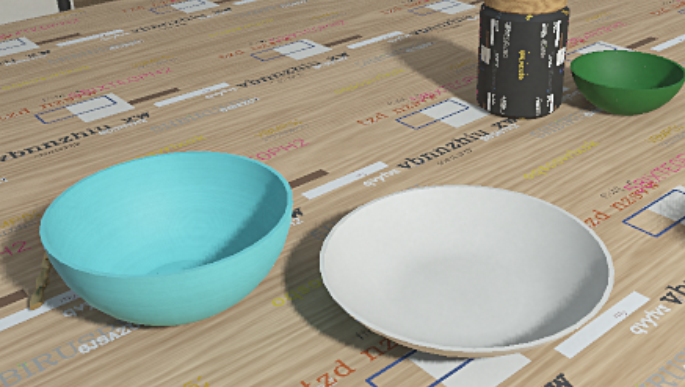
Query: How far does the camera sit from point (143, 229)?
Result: 566 millimetres
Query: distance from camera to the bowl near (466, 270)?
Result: 536 millimetres
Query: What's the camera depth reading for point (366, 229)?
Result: 550 millimetres
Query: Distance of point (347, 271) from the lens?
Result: 516 millimetres
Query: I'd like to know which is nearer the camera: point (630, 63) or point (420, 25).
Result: point (630, 63)
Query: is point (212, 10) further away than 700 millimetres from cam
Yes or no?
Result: yes
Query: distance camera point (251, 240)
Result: 554 millimetres
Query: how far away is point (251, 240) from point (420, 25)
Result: 533 millimetres
